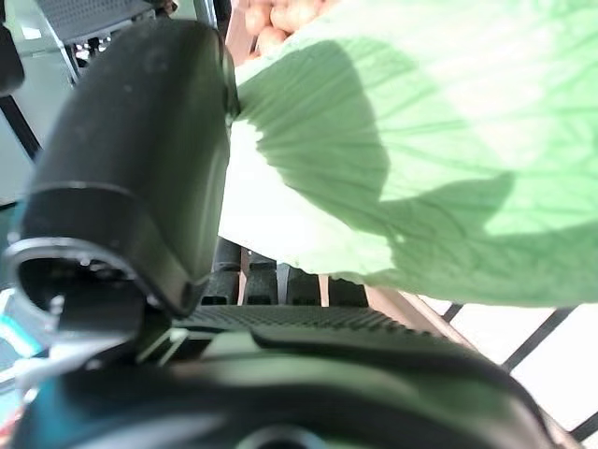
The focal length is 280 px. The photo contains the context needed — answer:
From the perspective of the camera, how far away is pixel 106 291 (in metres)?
0.053

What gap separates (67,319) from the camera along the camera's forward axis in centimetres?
5.1

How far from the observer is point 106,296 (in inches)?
2.08

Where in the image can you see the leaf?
(420,140)

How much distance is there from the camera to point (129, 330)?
5.1 cm

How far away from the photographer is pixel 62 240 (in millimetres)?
45
